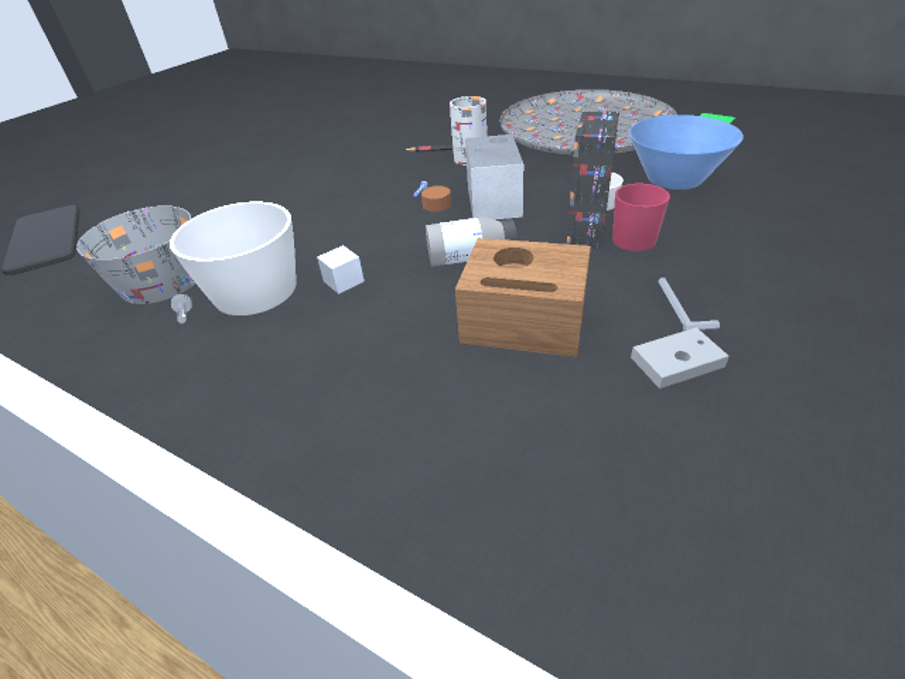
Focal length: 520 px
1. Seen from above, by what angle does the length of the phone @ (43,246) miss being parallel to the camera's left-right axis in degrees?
63°
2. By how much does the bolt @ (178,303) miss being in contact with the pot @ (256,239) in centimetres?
1.7 cm
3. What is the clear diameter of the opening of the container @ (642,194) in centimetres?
5.1 cm
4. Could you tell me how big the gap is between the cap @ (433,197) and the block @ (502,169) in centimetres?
2.5 cm
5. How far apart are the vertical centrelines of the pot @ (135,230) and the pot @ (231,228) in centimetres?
12.2 cm
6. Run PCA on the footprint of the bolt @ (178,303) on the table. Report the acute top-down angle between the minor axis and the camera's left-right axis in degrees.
19°
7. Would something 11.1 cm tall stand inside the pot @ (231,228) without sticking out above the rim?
No
